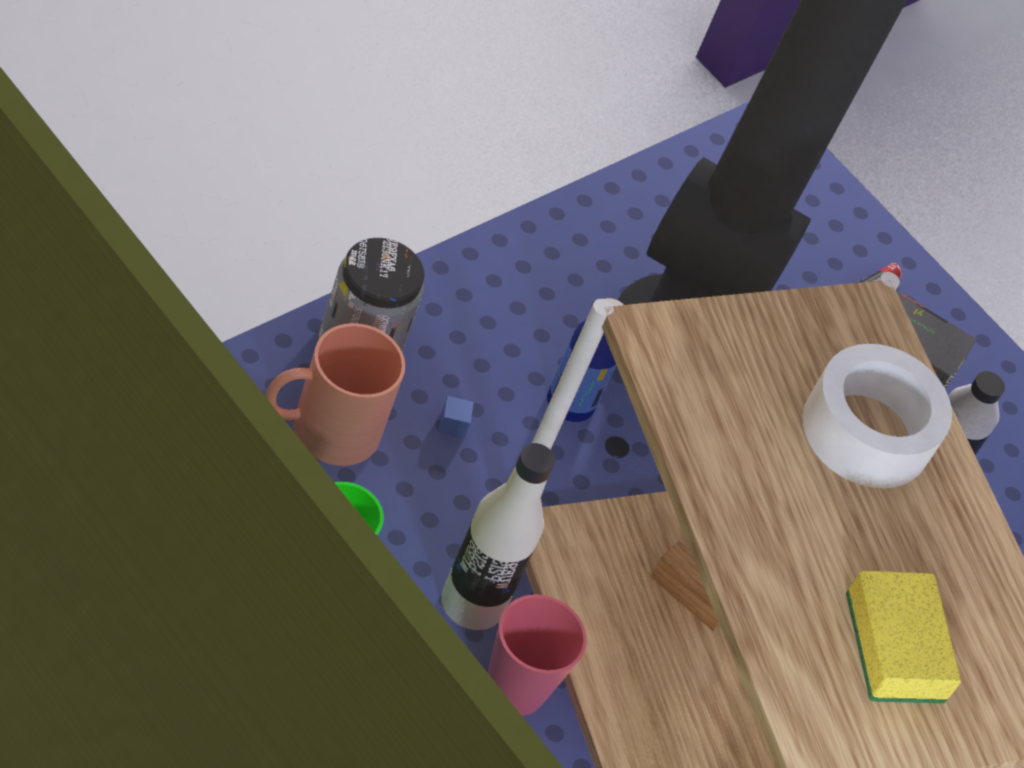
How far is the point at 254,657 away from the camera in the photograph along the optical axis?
64.92 inches

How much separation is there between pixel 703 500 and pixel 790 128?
0.424 meters

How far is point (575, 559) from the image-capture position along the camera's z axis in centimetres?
221.0

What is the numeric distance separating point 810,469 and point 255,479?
0.569 metres

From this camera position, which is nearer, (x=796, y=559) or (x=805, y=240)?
(x=796, y=559)

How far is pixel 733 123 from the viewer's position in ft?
8.637

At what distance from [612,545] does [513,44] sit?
148.0 cm

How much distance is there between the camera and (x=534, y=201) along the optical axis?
2.488m

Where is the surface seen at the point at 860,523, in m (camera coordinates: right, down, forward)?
(0.279, 0.112, 1.917)

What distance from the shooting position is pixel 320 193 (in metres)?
3.284

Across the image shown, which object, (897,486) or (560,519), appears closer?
(897,486)

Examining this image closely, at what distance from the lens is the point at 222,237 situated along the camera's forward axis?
3.194 metres

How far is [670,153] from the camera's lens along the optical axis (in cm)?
258.0

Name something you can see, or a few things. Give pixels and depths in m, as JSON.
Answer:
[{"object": "jar", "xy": [377, 289], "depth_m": 2.206}, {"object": "coin", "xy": [617, 447], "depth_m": 2.319}]

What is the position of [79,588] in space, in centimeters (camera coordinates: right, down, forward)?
(-33.4, 15.8, 184.9)

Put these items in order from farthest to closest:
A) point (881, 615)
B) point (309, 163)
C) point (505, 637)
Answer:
point (309, 163), point (505, 637), point (881, 615)

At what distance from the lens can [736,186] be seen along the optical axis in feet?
7.225

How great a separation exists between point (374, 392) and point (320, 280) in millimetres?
963
